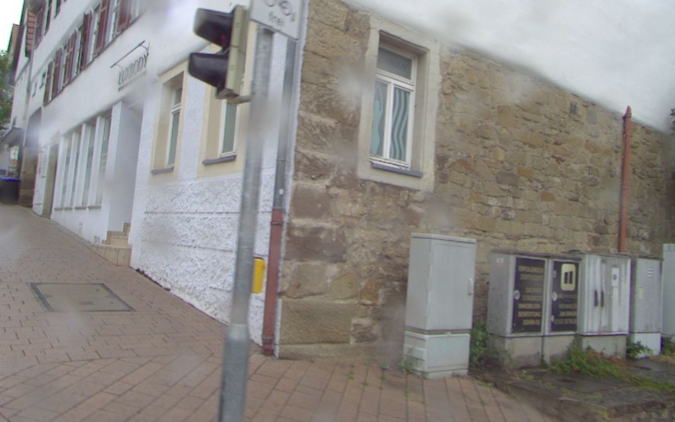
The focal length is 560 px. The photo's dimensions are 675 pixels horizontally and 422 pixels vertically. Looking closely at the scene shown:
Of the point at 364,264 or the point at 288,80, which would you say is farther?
the point at 364,264

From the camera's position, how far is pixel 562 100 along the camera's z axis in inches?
345

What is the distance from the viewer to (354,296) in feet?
19.9

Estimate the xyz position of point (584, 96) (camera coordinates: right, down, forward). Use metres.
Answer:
(3.94, -1.77, 9.14)

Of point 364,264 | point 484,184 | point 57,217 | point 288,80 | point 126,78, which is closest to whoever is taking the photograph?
point 288,80

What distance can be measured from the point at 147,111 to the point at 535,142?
6.44 metres

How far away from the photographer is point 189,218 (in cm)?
759

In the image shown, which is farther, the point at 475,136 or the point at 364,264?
the point at 475,136

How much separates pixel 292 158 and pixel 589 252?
459 centimetres

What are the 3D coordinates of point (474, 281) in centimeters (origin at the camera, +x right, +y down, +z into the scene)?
(150, 75, 627)

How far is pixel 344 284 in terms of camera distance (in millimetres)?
5987

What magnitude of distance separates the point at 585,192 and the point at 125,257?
773cm

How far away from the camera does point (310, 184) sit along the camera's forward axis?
571 cm

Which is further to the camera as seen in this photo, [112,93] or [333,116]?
[112,93]

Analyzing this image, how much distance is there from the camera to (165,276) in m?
8.15

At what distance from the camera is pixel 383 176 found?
632cm

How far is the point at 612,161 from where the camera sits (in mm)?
9809

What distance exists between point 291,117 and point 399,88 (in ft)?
5.67

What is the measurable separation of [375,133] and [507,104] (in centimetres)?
242

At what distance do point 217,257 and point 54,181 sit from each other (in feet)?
43.8

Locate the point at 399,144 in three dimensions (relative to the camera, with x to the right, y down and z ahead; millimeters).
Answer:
(759, -789, 6886)

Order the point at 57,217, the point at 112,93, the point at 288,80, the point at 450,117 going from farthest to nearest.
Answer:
the point at 57,217
the point at 112,93
the point at 450,117
the point at 288,80

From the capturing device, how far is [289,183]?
18.4 ft
